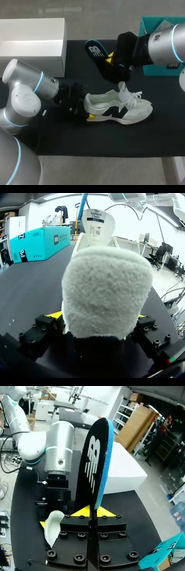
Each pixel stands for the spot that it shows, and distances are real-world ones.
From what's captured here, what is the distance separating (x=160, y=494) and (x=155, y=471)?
1231mm

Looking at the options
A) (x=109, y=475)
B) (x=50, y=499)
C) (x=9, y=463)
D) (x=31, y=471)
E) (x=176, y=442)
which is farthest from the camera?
(x=176, y=442)

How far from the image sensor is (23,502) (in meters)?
0.33

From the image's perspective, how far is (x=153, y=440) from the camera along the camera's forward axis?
2.81m

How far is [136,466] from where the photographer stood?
603mm

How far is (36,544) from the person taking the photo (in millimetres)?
252

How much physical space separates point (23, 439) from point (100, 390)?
4710 mm

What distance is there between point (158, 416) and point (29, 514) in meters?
3.63

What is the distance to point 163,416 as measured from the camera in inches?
88.25

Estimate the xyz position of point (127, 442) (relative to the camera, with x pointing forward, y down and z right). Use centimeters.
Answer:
(307.2, -119.4, 116.2)

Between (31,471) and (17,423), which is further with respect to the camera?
(31,471)

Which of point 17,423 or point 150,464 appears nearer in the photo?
point 17,423

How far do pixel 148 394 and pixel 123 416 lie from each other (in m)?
1.67

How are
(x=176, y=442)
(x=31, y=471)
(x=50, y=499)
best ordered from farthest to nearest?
1. (x=176, y=442)
2. (x=31, y=471)
3. (x=50, y=499)

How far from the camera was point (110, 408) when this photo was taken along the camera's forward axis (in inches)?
149.56

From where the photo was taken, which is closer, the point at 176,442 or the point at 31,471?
the point at 31,471

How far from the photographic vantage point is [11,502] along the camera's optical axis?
89.8 cm

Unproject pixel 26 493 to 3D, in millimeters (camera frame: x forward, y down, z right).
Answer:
(364, 74, -287)

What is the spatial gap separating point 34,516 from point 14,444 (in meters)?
1.67

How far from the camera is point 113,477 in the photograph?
42.4 cm

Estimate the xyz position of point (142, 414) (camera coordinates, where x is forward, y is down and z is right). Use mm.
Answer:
(2512, -2077, 1668)

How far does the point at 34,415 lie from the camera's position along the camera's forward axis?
2.73 meters

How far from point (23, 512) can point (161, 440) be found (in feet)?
13.56
